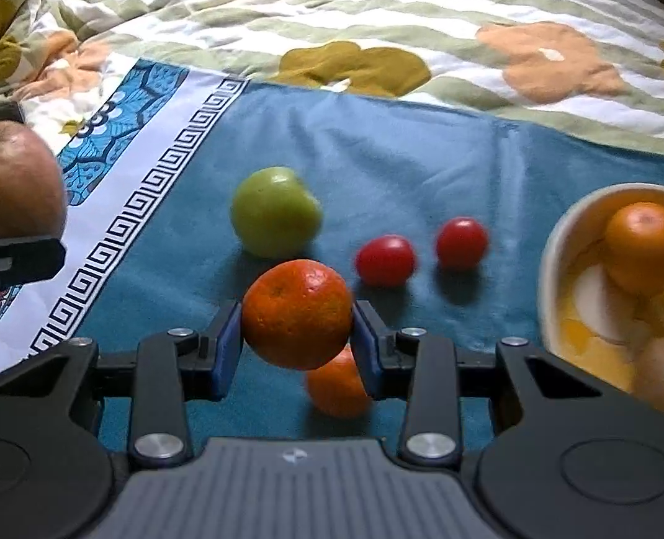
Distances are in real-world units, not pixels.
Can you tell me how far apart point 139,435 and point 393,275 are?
8.14 inches

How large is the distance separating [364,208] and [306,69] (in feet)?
1.697

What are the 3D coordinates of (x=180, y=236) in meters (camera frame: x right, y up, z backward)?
(-0.101, 0.021, -0.299)

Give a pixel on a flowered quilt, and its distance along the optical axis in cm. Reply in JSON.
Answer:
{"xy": [349, 1], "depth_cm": 86.6}

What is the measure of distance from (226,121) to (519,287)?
0.856ft

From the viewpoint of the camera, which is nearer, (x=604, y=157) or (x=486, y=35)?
(x=604, y=157)

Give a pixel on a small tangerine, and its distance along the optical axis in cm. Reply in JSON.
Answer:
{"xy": [336, 384], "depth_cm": 21.2}

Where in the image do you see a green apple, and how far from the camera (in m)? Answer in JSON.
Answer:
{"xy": [275, 210], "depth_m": 0.254}

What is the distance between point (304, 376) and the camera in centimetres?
22.4

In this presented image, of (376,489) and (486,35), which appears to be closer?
(376,489)

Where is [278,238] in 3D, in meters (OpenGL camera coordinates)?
(-0.030, 0.017, -0.260)

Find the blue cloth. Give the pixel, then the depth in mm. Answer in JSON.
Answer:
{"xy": [411, 143], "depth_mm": 337}

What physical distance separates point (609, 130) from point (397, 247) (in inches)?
22.70

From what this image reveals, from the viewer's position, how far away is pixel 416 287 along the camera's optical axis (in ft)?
0.888

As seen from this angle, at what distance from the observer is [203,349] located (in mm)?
104

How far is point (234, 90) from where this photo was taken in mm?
389

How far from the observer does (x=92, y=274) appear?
28.2 cm

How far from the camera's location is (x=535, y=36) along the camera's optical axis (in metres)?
0.749

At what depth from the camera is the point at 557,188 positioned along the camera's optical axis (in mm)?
307

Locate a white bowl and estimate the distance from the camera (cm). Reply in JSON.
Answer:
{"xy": [556, 255], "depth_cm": 23.6}

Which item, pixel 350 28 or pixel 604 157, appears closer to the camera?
pixel 604 157

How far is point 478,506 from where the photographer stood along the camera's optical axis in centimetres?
5.2
